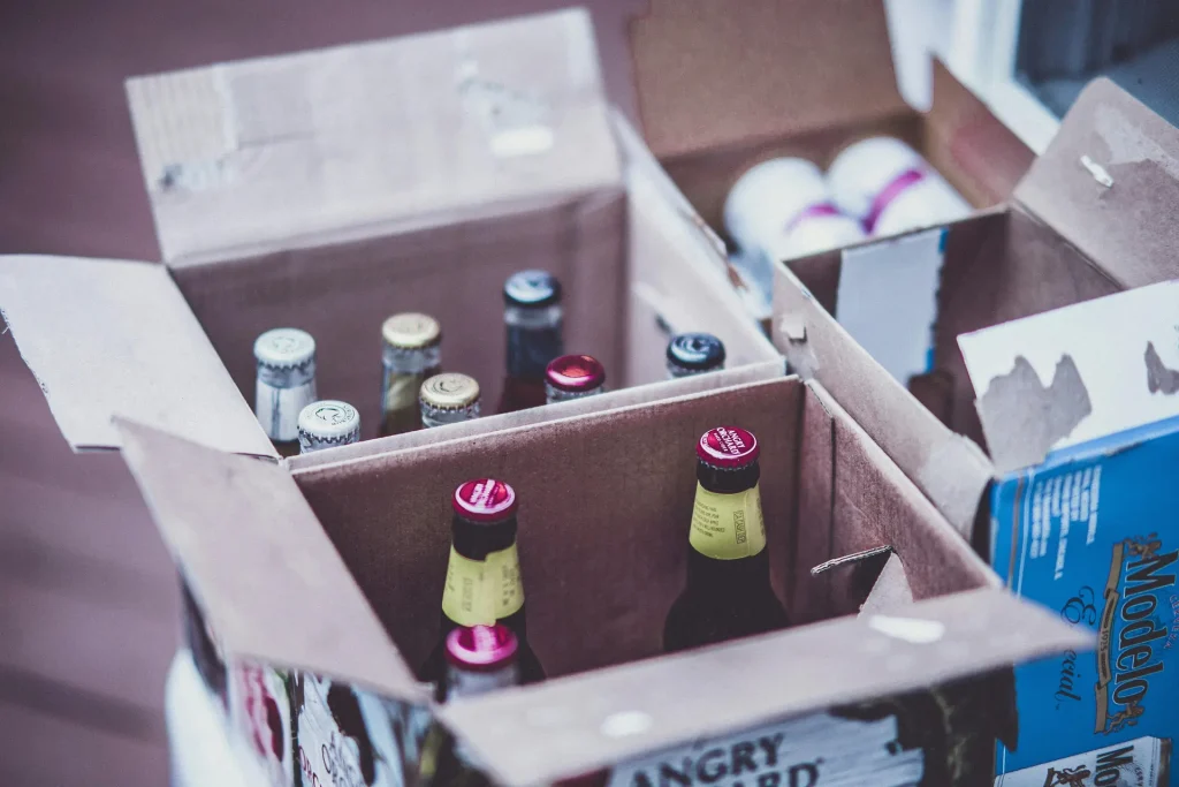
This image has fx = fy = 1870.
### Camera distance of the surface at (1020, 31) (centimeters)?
119.5 cm

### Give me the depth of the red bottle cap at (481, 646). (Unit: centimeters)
78.9 cm

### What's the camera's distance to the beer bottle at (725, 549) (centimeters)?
89.2 cm

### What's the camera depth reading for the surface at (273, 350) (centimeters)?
97.0 cm

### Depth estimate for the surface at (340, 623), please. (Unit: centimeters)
74.6 cm

